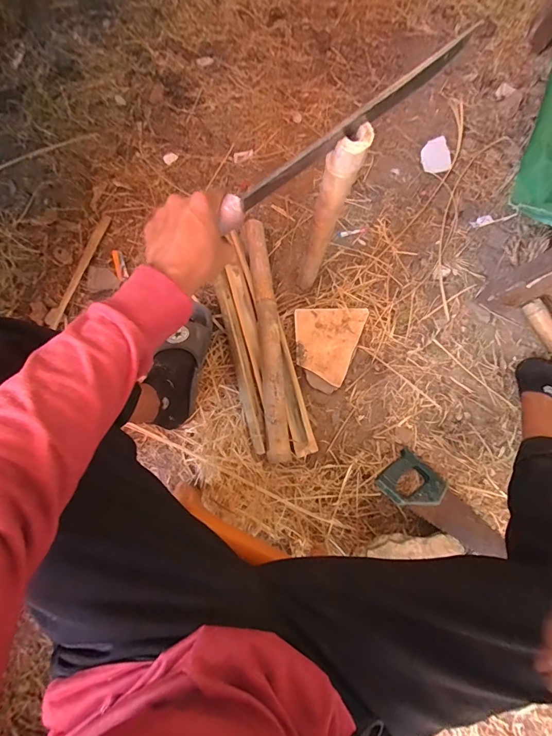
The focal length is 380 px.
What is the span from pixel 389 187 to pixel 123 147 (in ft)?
1.979

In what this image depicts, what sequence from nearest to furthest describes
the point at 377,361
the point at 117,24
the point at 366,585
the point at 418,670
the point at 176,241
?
1. the point at 176,241
2. the point at 418,670
3. the point at 366,585
4. the point at 377,361
5. the point at 117,24

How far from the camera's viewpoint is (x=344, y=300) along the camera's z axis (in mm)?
786

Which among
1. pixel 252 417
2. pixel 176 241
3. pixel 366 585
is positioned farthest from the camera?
pixel 252 417

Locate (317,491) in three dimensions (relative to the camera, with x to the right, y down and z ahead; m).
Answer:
(0.081, 0.240, 0.727)

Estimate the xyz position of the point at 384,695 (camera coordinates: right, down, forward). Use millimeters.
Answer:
(116, 351, 403)

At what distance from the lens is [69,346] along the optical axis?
0.285m

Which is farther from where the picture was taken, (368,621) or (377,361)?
(377,361)

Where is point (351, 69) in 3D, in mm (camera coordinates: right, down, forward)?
(183, -722, 907)

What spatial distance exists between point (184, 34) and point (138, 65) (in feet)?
0.459

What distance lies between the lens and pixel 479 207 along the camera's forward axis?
2.781 feet

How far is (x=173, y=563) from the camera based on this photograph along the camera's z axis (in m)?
0.398

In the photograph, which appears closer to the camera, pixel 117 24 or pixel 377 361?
pixel 377 361

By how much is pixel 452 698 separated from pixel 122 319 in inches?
19.89

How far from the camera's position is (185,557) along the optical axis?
40.6cm

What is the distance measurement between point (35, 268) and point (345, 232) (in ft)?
2.164

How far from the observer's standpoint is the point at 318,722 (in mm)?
306

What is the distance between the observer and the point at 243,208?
0.381 metres

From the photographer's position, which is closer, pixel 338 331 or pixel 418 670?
pixel 418 670

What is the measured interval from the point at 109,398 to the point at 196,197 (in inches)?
7.89

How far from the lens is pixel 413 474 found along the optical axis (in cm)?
72.8

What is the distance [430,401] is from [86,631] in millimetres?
655

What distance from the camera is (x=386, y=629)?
1.440ft
